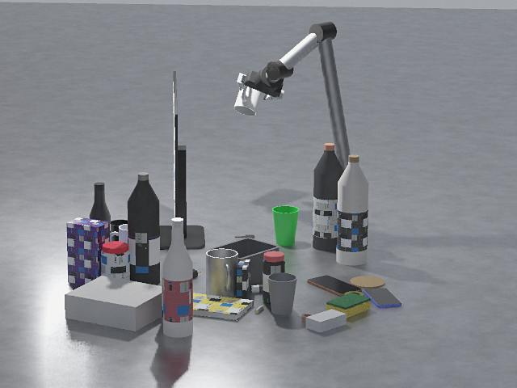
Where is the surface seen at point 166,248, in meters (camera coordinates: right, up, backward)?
(-0.271, -0.159, -5.515)

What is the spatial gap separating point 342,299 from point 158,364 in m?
0.620

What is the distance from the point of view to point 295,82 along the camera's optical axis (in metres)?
7.792

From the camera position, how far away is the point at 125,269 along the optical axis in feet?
16.852

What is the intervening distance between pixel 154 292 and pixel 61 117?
232.7 cm

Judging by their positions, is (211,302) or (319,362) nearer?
(319,362)

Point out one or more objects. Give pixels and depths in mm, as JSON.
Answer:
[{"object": "box", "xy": [243, 278], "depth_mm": 5087}, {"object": "coaster", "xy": [367, 281], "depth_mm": 5226}]

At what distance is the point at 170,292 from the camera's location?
187.43 inches

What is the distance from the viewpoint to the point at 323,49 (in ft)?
18.200

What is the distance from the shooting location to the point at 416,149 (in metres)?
6.694

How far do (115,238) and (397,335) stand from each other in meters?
1.004

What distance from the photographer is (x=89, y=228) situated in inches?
202.31

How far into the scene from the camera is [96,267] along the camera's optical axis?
5.158m

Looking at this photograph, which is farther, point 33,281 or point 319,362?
point 33,281

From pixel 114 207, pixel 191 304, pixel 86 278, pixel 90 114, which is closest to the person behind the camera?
pixel 191 304

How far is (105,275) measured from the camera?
202.27 inches

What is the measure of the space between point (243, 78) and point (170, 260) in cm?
111.7

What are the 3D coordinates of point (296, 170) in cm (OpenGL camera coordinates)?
(13.0, 7.8, -640.0)
